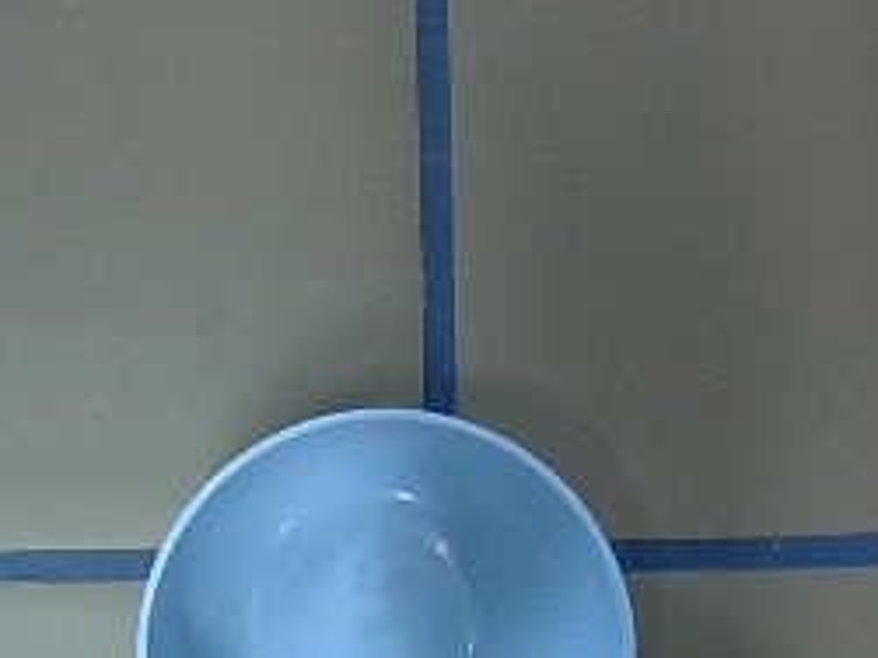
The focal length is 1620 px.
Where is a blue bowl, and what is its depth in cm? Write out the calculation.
Pixel: (390, 621)
Edge pixels: (138, 654), (634, 654)
Apparent size = 634 - 138 = 496 px
Physical size ≈ 13.7 cm
Distance = focal length · physical size / apparent size = 1620 · 13.7 / 496 = 44.7 cm
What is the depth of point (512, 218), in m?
0.489
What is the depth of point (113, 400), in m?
0.494
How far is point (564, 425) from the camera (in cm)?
49.3
